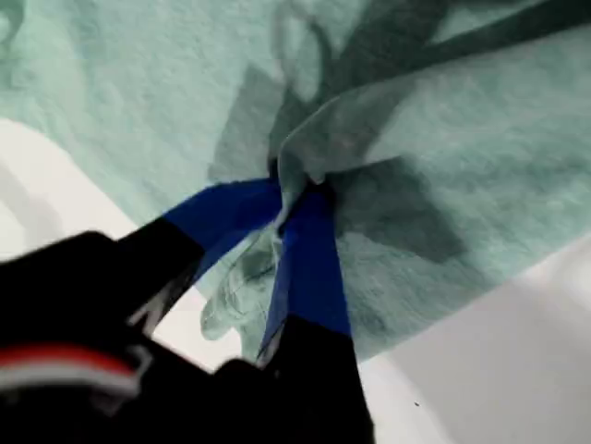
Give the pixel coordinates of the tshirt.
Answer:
[443, 129]

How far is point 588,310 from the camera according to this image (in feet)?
0.400

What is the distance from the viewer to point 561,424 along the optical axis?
0.452ft
